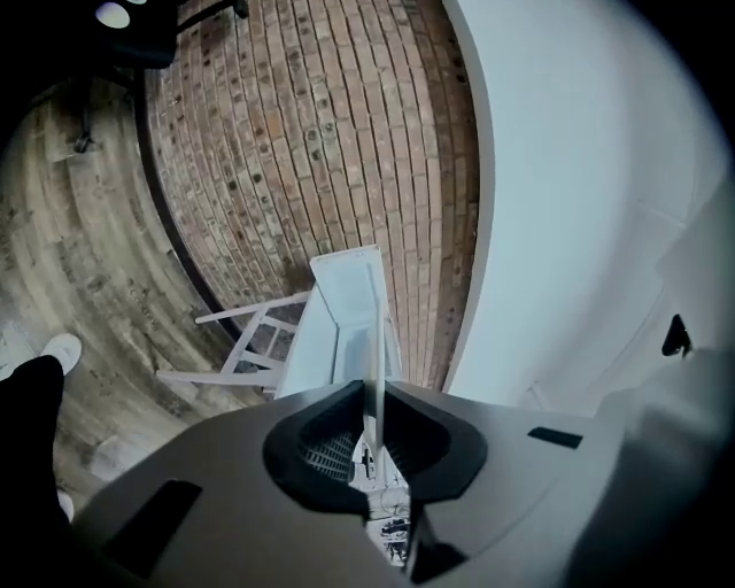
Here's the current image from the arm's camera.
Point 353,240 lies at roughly six hundred eighty-five millimetres from the camera.
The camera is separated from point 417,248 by seven hundred twenty-eight millimetres.
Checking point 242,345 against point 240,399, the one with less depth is point 242,345.
